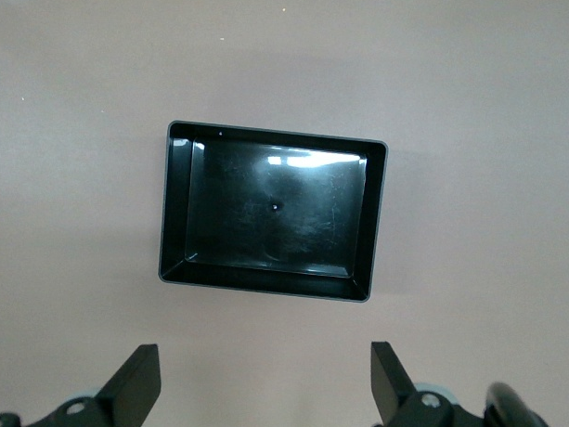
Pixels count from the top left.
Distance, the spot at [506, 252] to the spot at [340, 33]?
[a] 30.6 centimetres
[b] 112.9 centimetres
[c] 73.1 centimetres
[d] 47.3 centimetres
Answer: d
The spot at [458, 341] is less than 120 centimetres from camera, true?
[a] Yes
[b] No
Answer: a
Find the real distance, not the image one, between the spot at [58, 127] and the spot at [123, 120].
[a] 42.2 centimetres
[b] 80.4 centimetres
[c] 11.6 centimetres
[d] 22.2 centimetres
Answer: c
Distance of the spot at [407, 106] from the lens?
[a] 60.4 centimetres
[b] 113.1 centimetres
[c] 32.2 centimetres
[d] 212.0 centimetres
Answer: a
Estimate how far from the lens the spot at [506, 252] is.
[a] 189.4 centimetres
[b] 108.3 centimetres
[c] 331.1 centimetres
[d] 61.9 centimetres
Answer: d
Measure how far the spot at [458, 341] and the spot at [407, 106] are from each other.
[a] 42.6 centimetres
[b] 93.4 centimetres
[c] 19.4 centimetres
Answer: a
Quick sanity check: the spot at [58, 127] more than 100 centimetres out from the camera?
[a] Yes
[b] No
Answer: b
